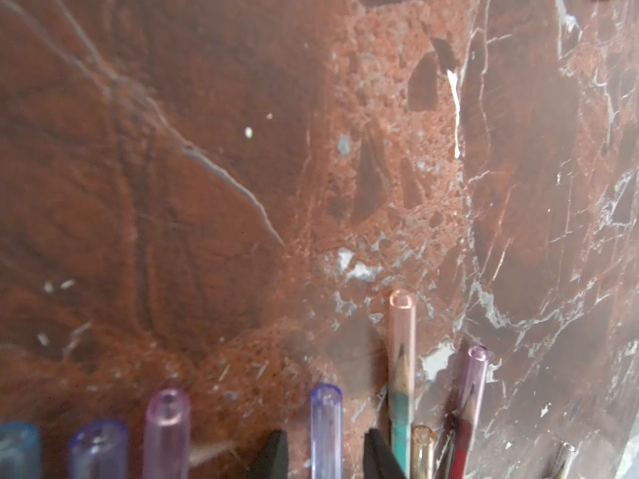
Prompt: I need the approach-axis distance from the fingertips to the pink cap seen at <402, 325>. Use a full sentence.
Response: The fingertips would draw level with the pink cap seen at <402, 325> after a forward move of 2.9cm.

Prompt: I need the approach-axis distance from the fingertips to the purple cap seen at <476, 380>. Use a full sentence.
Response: The fingertips would draw level with the purple cap seen at <476, 380> after a forward move of 4.5cm.

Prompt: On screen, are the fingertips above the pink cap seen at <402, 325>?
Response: No.

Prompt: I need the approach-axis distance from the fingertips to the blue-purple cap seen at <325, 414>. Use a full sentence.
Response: The fingertips would draw level with the blue-purple cap seen at <325, 414> after a forward move of 0.8cm.

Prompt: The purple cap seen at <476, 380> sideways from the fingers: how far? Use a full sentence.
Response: Taken left-right from the claw, the purple cap seen at <476, 380> is located 6.9cm to the right.

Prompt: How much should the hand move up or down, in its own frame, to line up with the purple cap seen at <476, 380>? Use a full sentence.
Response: The up/down move of the end effector in its own frame that lines it up with the purple cap seen at <476, 380> is 2.2cm down.

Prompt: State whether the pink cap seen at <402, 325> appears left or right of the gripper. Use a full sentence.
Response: To reach the pink cap seen at <402, 325>, the hand has to go right.

